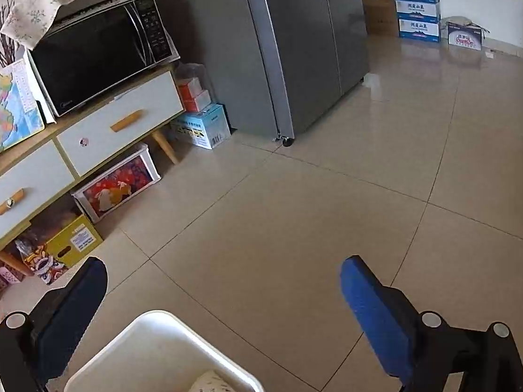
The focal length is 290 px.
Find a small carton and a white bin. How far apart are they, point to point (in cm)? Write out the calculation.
Small carton: pixel (205, 129), depth ≈ 118.2 cm
White bin: pixel (151, 363), depth ≈ 39.1 cm
Difference across the image ≈ 51.2 cm
Depth difference = 118.2 − 39.1 = 79.1 cm
Distance = √(difference across the image² + depth difference²) = √(51.2² + 79.1²) = 94.2 cm
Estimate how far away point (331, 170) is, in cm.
92.2
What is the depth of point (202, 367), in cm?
46.6
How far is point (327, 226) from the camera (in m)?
0.75
